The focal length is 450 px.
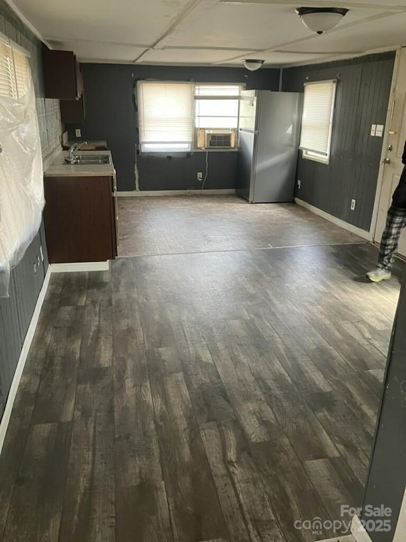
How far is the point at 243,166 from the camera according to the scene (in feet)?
24.6

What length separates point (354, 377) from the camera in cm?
264

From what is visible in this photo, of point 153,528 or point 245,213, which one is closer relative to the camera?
point 153,528

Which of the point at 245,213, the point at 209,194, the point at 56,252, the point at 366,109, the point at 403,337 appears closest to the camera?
the point at 403,337

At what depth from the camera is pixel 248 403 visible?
7.89 feet

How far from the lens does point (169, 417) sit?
2.29m

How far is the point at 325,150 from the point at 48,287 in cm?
432

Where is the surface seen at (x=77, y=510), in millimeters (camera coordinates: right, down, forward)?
(-489, 929, 1749)

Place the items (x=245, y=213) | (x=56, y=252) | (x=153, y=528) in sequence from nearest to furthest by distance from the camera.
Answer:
1. (x=153, y=528)
2. (x=56, y=252)
3. (x=245, y=213)

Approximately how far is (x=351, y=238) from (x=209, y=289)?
2.38 meters

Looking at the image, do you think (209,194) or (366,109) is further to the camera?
(209,194)

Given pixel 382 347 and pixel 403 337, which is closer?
pixel 403 337

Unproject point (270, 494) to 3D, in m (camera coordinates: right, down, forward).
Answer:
(0.28, 0.92, 1.85)

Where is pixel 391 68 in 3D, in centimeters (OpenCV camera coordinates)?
(199, -214, 478)

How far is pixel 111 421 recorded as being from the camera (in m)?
2.24

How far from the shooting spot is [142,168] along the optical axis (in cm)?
757

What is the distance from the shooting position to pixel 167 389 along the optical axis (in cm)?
251

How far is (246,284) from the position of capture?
13.1 ft

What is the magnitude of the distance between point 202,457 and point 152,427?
0.32 m

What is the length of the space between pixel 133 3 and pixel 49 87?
6.85 ft

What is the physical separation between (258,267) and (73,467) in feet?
9.28

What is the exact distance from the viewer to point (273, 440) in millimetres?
2145

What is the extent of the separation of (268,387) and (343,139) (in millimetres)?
4274
